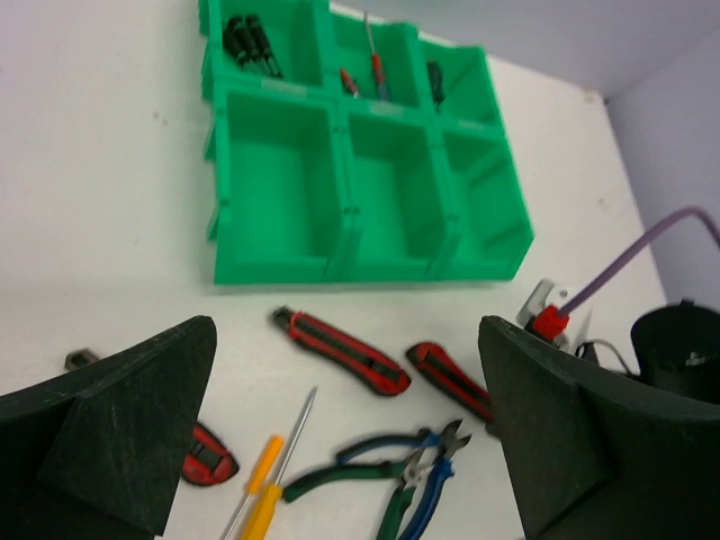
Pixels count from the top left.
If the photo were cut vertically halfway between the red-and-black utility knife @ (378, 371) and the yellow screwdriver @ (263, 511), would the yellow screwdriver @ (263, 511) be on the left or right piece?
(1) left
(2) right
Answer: 1
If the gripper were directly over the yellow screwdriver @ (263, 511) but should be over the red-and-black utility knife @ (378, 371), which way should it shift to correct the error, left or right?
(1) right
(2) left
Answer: 1
